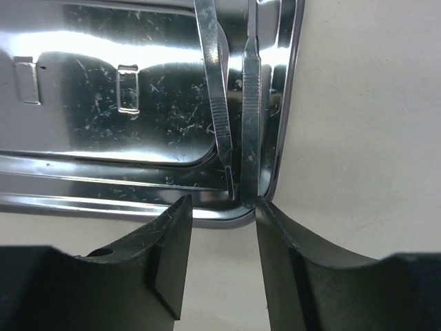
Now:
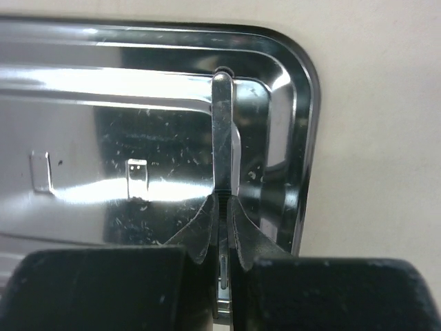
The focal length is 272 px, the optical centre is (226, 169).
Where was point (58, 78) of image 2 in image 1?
out of view
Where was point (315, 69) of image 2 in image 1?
out of view
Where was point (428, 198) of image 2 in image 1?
[367, 119]
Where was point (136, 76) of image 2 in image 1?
out of view
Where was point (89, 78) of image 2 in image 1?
out of view
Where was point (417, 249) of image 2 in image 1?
[357, 166]
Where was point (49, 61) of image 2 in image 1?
out of view
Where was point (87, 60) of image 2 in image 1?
out of view
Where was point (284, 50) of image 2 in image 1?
out of view
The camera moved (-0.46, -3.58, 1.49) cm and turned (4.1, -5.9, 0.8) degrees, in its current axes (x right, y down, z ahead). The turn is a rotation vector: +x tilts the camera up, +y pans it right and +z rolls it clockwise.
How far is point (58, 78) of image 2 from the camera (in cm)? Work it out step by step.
Same point in image 1: out of view, so can't triangulate
Depth ≈ 14.5 cm
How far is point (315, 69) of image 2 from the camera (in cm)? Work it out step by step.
Same point in image 1: out of view, so can't triangulate
Depth ≈ 13.0 cm
